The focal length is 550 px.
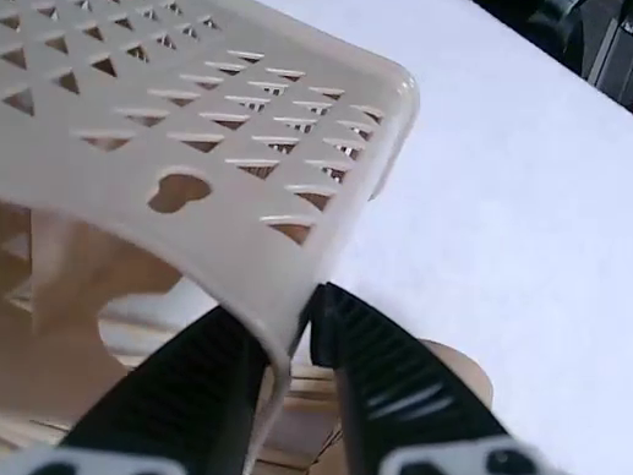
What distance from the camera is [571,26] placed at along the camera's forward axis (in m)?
0.627

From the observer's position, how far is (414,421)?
0.088m

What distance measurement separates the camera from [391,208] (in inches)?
11.43

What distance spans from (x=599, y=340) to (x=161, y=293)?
0.231 m

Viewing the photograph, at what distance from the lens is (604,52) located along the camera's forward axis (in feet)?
4.422

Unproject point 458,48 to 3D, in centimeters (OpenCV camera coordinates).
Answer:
(8.9, -11.8, 34.0)

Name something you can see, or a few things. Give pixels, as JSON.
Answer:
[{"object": "basket", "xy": [178, 134]}]

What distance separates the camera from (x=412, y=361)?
4.06 inches

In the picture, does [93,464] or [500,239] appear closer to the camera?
[93,464]

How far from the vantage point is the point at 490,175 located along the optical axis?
315 millimetres

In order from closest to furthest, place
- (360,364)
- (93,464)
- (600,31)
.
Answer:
1. (93,464)
2. (360,364)
3. (600,31)

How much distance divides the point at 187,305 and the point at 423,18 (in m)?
0.228

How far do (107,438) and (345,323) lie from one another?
50 millimetres

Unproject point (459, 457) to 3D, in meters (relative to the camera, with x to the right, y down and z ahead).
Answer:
(0.021, 0.031, 0.080)

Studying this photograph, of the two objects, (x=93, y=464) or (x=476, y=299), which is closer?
(x=93, y=464)

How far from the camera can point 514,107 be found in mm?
337

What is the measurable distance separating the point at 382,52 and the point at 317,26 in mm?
41

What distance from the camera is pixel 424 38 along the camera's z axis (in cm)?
33.4
